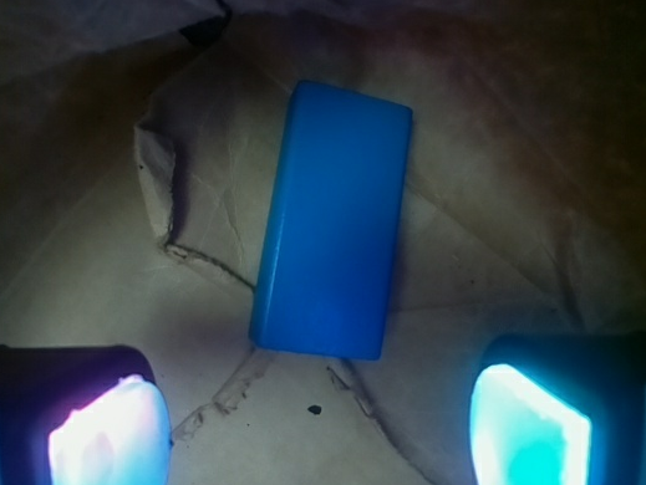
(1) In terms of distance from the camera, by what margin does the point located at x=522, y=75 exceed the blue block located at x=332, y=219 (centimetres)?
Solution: 2.4 cm farther.
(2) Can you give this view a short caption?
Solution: Blue block on a creased, torn surface
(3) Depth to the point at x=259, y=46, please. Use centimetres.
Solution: Approximately 10.9 cm.
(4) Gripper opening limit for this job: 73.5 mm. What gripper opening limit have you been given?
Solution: 73.5 mm
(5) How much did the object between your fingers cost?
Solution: Can't tell from the photo.
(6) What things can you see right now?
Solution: A blue block, a creased brownish surface, two glowing gripper fingers
